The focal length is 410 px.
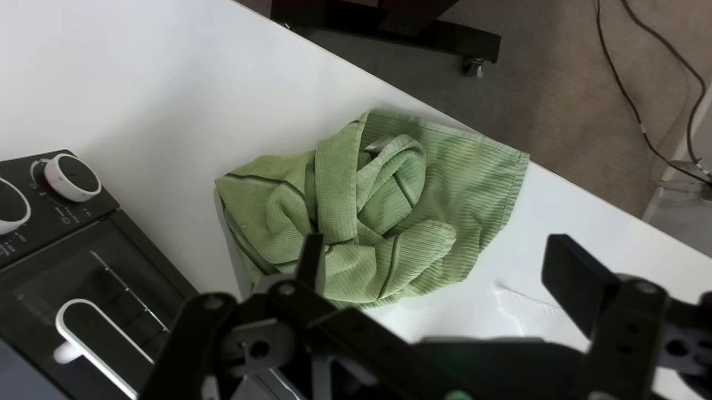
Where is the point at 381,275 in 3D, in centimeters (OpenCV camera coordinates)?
(2.6, 8.0, 44.0)

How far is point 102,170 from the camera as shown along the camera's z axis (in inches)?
16.52

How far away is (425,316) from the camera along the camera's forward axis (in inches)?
20.02

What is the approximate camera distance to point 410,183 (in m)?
0.440

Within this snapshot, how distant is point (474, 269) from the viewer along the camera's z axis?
0.509 m

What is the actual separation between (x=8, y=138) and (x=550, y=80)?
1.342 m

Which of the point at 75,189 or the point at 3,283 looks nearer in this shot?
the point at 3,283

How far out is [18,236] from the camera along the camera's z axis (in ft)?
0.934

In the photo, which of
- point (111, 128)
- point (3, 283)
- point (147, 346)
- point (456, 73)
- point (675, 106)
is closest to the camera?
point (3, 283)

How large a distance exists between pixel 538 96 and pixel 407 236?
1.064m

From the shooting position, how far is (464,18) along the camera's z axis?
1218mm

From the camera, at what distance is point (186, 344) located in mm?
92

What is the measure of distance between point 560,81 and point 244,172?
1212 millimetres

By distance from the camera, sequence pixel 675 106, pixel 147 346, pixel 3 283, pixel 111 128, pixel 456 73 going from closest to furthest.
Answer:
pixel 3 283 → pixel 147 346 → pixel 111 128 → pixel 456 73 → pixel 675 106

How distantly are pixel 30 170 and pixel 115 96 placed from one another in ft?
0.374

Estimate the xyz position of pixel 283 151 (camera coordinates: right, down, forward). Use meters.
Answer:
(-0.081, -0.056, 0.445)

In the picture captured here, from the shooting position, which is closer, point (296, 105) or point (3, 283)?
point (3, 283)

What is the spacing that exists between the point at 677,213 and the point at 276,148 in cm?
138.3

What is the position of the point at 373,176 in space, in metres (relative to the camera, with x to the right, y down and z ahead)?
(0.016, -0.026, 0.410)

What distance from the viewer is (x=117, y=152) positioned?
1.375 ft

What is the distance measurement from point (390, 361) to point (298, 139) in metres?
0.385

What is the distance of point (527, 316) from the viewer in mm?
532

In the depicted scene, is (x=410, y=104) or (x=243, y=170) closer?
(x=243, y=170)
